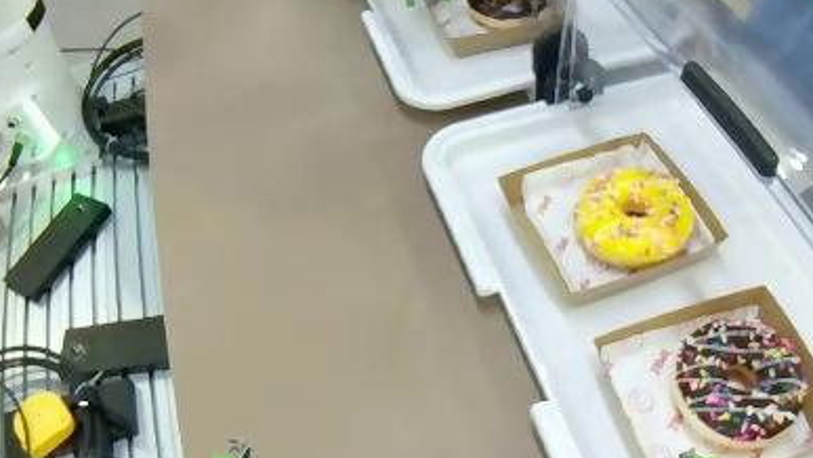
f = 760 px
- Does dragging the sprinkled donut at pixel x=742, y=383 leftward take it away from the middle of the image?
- No.
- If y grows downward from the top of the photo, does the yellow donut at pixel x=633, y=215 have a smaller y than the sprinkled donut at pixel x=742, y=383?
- Yes.
